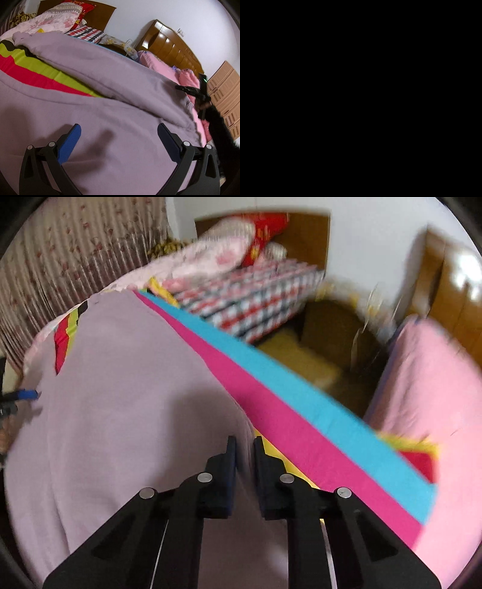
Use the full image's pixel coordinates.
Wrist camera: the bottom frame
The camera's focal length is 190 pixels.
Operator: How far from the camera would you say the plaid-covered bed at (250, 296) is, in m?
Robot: 0.757 m
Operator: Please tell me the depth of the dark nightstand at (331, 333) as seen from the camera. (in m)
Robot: 0.909 m
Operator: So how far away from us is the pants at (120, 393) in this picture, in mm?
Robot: 187 mm
